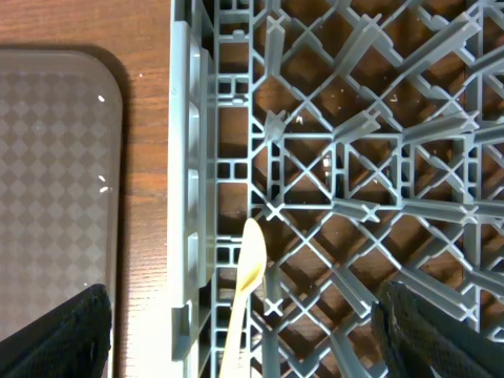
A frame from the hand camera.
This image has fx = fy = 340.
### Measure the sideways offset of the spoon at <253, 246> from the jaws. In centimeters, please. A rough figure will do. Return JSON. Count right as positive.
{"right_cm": 1}

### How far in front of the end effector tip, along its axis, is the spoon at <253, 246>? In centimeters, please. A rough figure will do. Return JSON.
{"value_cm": 14}

